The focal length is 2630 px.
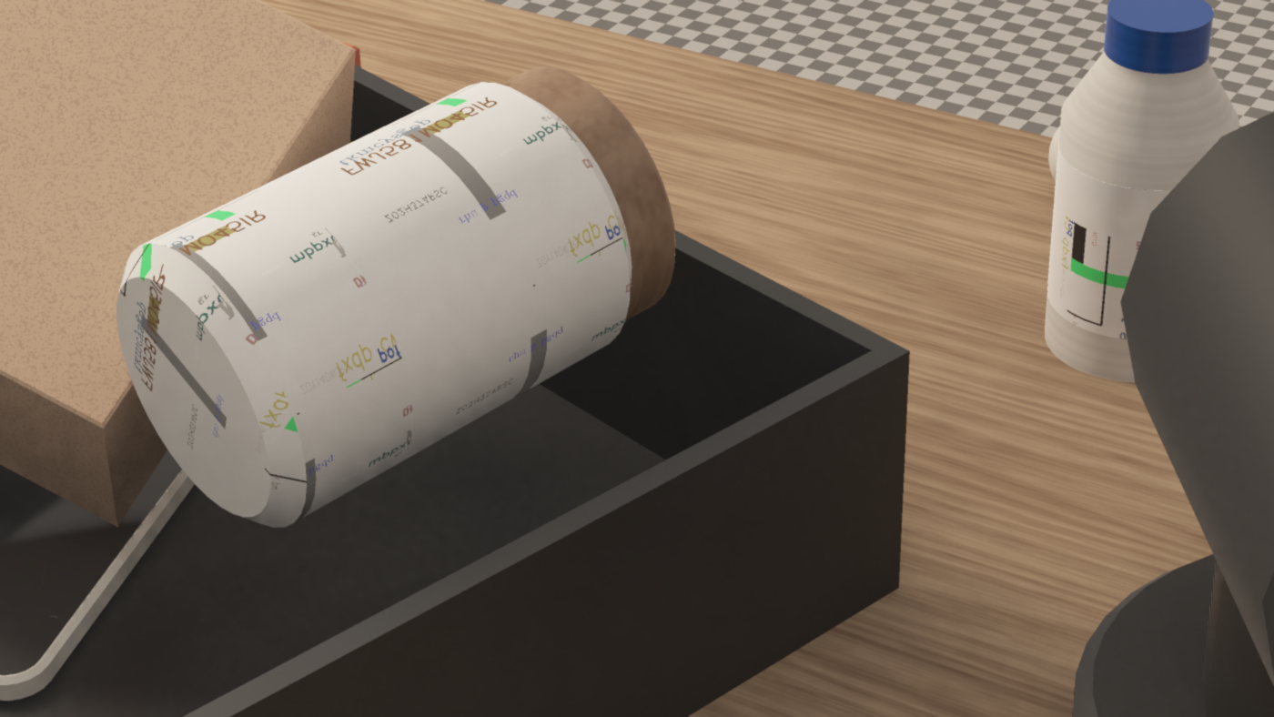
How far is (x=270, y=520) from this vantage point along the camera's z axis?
0.633 meters

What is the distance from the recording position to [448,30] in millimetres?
1011

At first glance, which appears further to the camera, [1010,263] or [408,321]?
[1010,263]

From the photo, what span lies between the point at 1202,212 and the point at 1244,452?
7.2 centimetres

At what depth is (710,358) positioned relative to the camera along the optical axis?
0.721 m

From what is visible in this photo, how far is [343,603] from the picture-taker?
0.700 m

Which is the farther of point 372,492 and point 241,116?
point 372,492

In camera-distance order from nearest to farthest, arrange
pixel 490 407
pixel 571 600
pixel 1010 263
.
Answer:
pixel 571 600
pixel 490 407
pixel 1010 263

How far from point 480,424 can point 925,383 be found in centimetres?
13.5

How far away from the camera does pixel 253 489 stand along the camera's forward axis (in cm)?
62.5

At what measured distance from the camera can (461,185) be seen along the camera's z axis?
63.5 centimetres

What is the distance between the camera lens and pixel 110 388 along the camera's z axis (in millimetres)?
658

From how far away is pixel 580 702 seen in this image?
2.067ft

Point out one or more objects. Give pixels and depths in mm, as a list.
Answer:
- jar [393,290]: 618 mm

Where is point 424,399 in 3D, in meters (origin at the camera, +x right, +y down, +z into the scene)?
(-0.051, 0.010, 0.628)

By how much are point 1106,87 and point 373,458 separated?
257mm

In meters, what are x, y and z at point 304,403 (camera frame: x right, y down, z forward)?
(-0.076, 0.010, 0.605)

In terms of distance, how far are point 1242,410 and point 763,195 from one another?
37.5 centimetres
